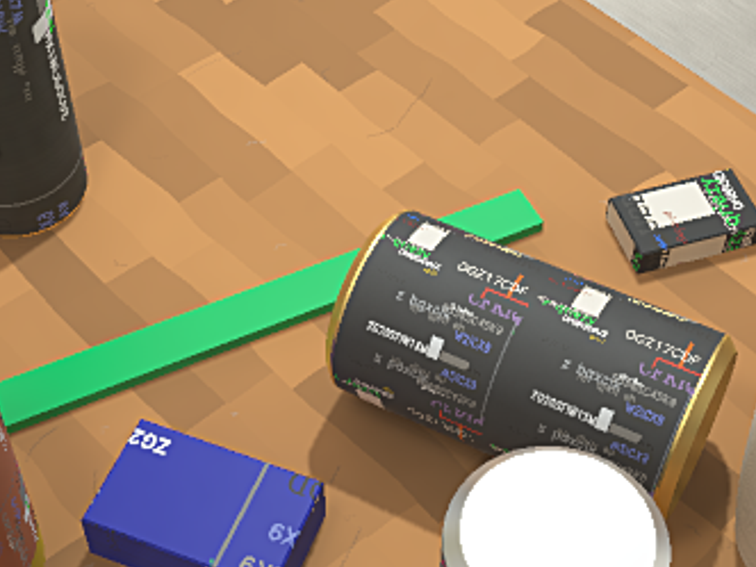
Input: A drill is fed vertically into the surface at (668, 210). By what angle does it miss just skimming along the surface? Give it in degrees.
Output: Around 90 degrees
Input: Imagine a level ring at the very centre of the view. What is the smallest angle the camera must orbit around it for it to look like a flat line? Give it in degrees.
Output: Around 51 degrees
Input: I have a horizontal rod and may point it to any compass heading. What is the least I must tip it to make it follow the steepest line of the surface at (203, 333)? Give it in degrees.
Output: Around 0 degrees
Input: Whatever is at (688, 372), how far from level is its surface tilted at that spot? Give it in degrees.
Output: Around 5 degrees
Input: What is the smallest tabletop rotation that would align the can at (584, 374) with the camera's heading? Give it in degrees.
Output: Around 62 degrees
